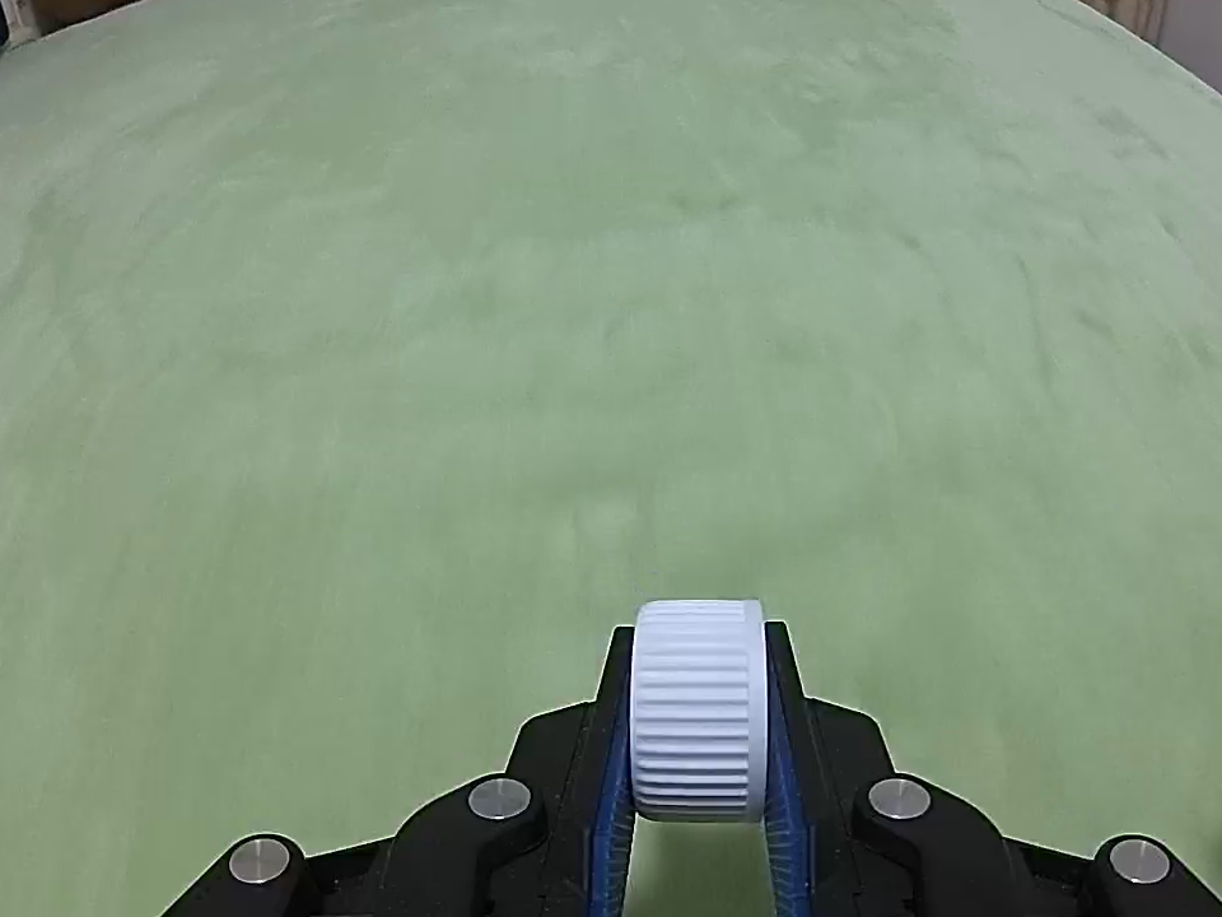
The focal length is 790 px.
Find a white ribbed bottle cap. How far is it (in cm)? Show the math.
Position in the image: (700, 657)
Endpoints: (629, 710), (768, 710)
Apparent size = 768 - 629 = 139 px
Real size ≈ 1.7 cm
Depth = focal length · real size / apparent size = 790 · 1.7 / 139 = 9.7 cm
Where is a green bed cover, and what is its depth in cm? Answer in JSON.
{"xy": [241, 410], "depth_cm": 26.3}
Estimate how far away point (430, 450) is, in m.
0.248
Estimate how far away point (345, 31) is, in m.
0.658
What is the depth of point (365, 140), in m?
0.436
